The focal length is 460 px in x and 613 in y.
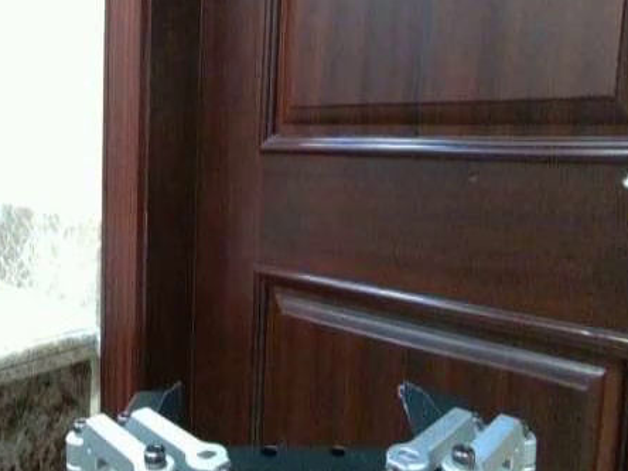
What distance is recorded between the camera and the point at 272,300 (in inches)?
26.05

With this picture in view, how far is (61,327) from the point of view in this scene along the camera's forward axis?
0.63 m

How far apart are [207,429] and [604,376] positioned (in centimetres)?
53.4

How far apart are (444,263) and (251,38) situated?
0.36m

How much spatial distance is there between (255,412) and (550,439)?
0.38 meters

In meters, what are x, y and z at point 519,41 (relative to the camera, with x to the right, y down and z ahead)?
(0.217, -0.154, 0.511)

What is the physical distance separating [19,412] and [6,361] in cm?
7.5

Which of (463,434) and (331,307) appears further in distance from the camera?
(331,307)

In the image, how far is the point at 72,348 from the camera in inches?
24.55

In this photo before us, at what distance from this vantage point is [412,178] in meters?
0.57

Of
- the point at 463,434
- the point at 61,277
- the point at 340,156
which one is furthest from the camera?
the point at 61,277

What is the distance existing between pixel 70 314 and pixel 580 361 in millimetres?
671

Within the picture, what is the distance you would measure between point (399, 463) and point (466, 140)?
0.45 meters

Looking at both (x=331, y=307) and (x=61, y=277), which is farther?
(x=61, y=277)

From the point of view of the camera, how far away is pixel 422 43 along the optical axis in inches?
21.93

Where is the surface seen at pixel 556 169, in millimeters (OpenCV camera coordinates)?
(248, -51, 498)

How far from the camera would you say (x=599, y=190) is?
482mm

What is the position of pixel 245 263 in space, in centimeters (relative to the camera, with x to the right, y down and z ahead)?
(-10.3, 3.1, 68.1)

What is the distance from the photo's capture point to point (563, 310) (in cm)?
50.0

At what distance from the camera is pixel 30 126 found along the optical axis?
76.2 centimetres

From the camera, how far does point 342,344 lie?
61.4 cm

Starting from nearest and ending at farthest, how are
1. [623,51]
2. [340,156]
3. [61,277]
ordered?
[623,51] < [340,156] < [61,277]

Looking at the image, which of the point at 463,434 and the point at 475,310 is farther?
the point at 475,310
